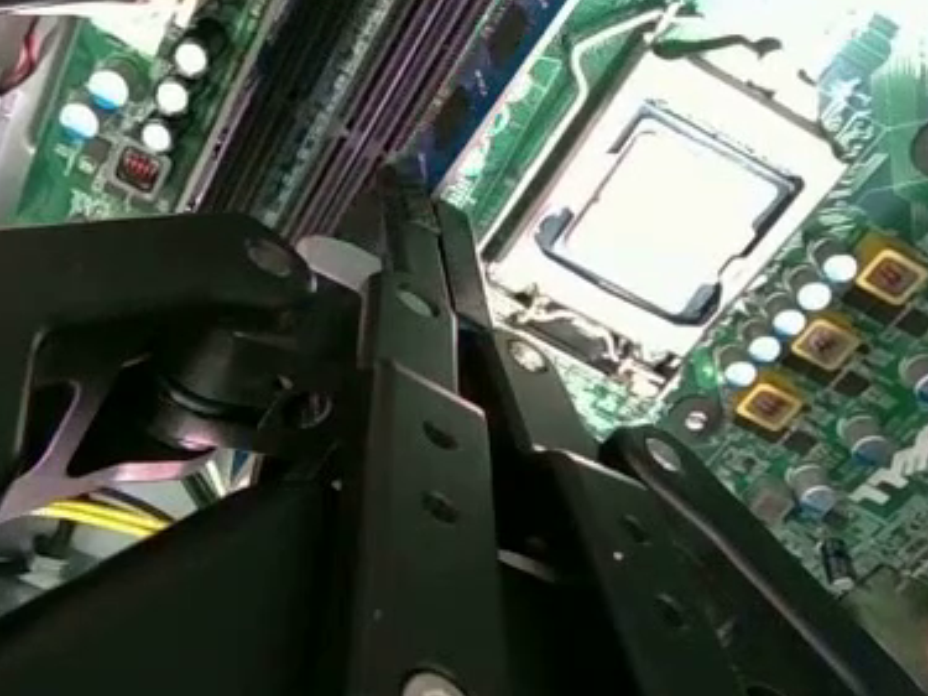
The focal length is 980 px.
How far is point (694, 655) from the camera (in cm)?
7.9
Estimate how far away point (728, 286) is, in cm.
19.6
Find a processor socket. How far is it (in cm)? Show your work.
Position in the image: (686, 177)
Endpoints: (583, 324), (749, 87)
Size in pixels = sqrt((749 - 583)**2 + (324 - 87)**2) = 289 px
Actual size ~ 5.7 cm
Distance from the camera = focal length * actual size / size in pixels = 980 * 5.7 / 289 = 19.3 cm
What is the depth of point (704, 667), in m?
0.078
